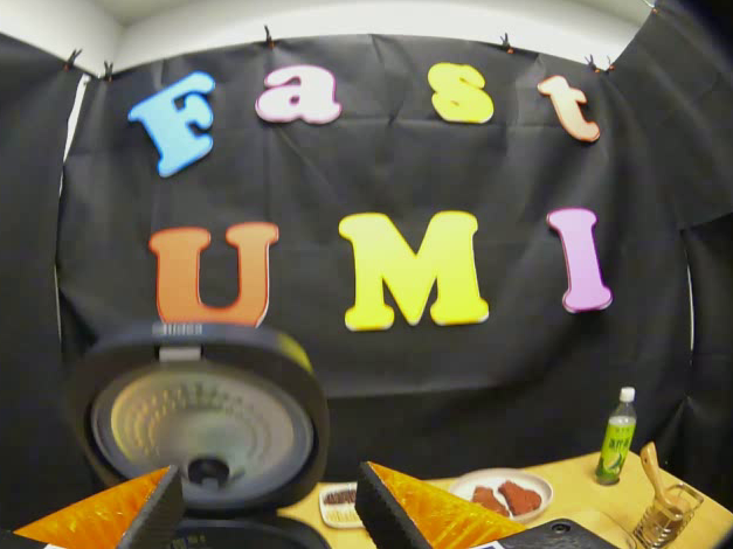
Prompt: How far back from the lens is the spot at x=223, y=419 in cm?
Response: 26.4 cm

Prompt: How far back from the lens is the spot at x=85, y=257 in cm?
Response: 70.8 cm

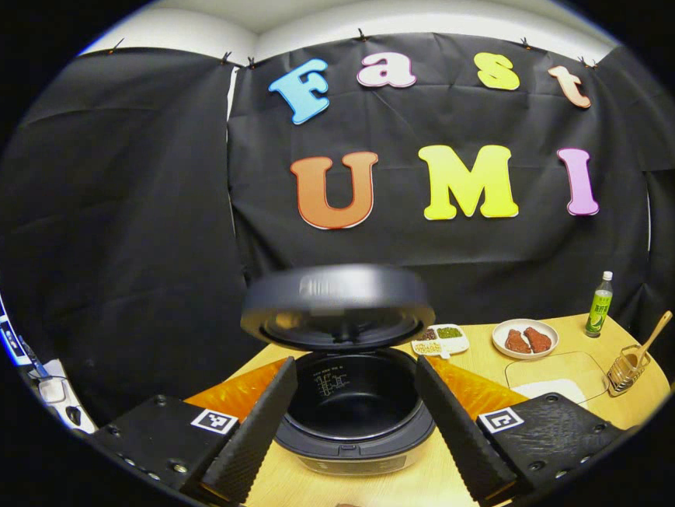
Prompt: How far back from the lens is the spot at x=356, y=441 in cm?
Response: 18.3 cm

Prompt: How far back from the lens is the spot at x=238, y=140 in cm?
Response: 83.9 cm

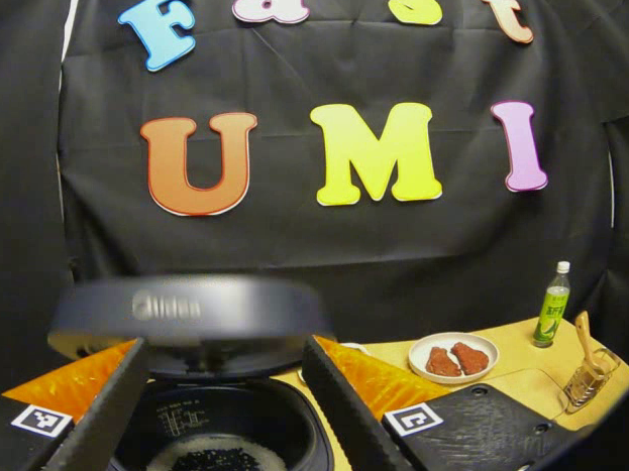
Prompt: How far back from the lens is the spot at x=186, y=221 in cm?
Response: 75.1 cm

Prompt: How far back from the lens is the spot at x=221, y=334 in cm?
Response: 15.3 cm

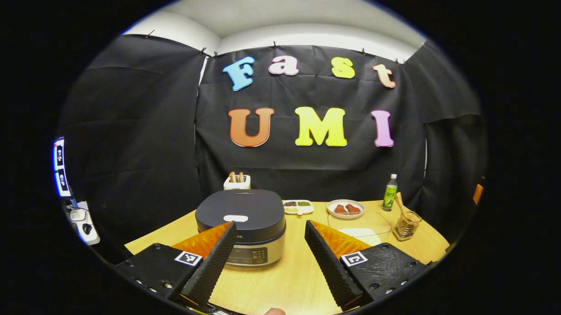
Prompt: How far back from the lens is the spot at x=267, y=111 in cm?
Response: 91.5 cm

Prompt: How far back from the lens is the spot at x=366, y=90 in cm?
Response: 80.6 cm

